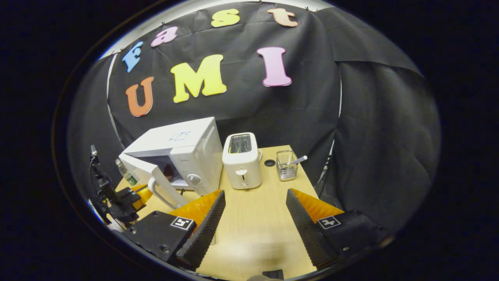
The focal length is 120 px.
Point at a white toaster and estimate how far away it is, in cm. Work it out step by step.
Location: (241, 162)
Endpoints: (222, 160), (260, 160)
Apparent span = 260 - 222 = 38 px
Actual span ~ 12.2 cm
Depth = focal length * actual span / apparent span = 120 * 12.2 / 38 = 38.5 cm
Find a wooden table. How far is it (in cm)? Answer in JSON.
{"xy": [257, 222], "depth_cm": 31.4}
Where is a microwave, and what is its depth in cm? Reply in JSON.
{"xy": [183, 142], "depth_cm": 34.3}
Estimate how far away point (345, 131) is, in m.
0.631
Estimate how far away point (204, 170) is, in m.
0.360
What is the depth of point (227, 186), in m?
0.472
